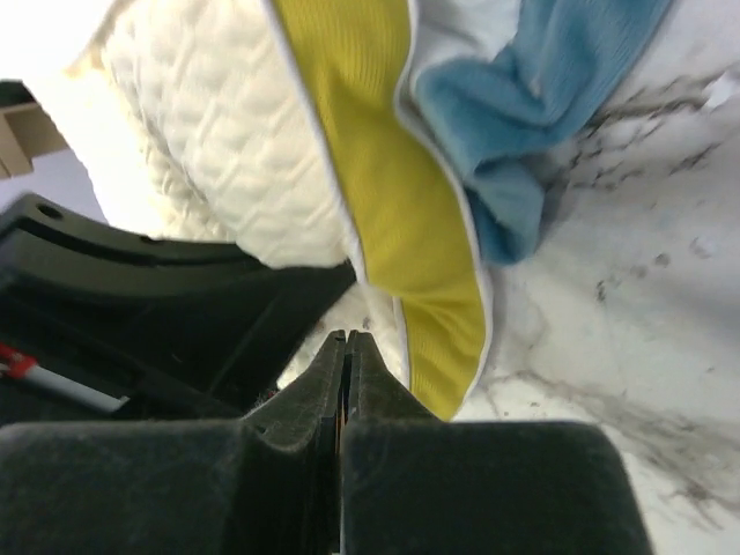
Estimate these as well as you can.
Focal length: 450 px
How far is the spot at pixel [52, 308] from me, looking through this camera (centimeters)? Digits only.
12.4

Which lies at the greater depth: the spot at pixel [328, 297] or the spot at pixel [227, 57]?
spot at pixel [328, 297]

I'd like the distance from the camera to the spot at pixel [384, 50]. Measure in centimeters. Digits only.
11.7

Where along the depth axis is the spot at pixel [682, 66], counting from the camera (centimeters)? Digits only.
10.5

